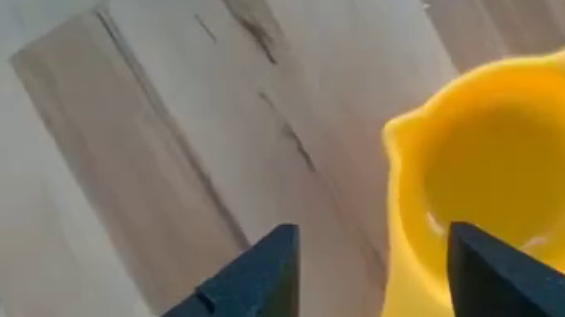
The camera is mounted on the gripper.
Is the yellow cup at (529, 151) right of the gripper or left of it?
right

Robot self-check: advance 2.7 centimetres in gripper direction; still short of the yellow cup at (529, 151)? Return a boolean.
true

